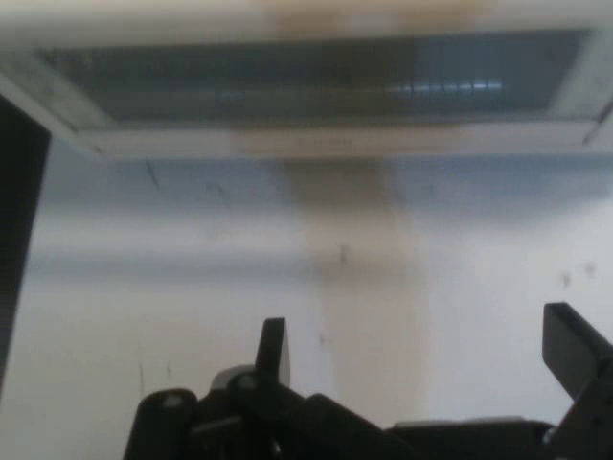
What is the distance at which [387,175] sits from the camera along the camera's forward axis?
501 mm

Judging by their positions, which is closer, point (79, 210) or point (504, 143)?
point (504, 143)

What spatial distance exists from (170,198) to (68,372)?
169mm

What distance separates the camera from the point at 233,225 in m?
0.51

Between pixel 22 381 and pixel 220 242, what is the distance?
20.3 centimetres

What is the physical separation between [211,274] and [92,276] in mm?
106

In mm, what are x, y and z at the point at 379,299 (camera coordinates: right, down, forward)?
(60, 58, 475)

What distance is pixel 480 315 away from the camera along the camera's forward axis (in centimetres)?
46.3

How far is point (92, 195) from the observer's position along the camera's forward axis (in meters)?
0.53

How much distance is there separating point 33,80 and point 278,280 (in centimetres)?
23.5

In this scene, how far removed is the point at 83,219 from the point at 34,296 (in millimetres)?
78

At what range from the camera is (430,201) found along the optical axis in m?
0.49

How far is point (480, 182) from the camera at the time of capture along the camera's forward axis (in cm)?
49.0

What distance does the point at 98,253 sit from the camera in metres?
0.51

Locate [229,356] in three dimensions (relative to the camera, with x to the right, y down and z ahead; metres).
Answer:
(-0.064, 0.105, 0.478)

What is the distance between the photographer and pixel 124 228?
0.52 metres

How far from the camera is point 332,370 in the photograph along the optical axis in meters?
0.47

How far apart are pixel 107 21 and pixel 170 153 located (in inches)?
6.35

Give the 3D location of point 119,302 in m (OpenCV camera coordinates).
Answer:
(-0.162, 0.063, 0.501)
